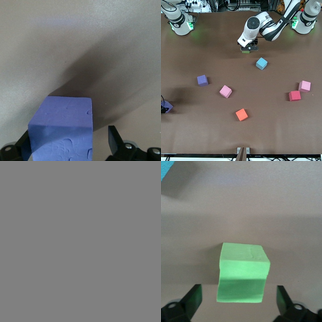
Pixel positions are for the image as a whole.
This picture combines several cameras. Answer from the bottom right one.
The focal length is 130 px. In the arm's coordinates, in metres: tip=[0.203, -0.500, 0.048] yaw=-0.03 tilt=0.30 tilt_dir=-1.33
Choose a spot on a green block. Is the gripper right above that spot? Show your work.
Green block: pixel (242, 273)
Where the gripper would land: (239, 292)
Gap right in the picture: about 0.005 m
Gap up in the picture: about 0.040 m
Picture right, in the arm's axes = (cos(yaw), sin(yaw)) = (cos(-0.03), sin(-0.03)) = (1.000, -0.030)
Picture up, in the arm's axes = (-sin(yaw), cos(yaw)) = (0.030, 1.000)
Move = gap right * picture right + gap up * picture up = 0.005 * (1.000, -0.030) + 0.040 * (0.030, 1.000) = (0.006, 0.040) m
New position = tip + move = (0.203, -0.500) + (0.006, 0.040) = (0.209, -0.460) m
Length of the move = sqrt(0.006^2 + 0.040^2) = 0.040 m
Lined up (within 0.02 m)? 0.040 >= 0.02, so no
